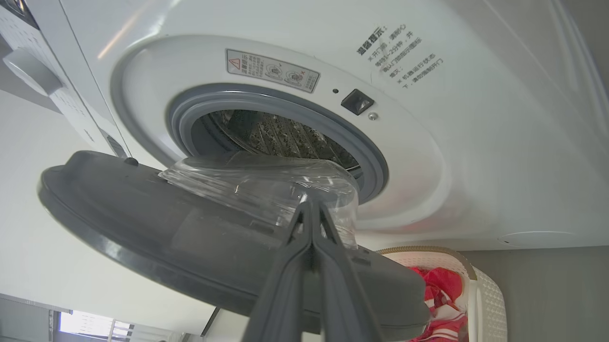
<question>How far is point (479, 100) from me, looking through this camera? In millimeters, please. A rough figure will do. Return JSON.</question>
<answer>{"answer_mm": 138}</answer>
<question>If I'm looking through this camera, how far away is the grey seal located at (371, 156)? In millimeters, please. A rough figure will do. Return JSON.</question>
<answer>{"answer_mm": 249}</answer>
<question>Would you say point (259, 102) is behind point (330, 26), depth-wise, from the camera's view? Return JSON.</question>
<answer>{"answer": true}</answer>
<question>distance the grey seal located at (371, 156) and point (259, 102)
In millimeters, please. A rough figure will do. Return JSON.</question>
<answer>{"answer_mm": 129}</answer>
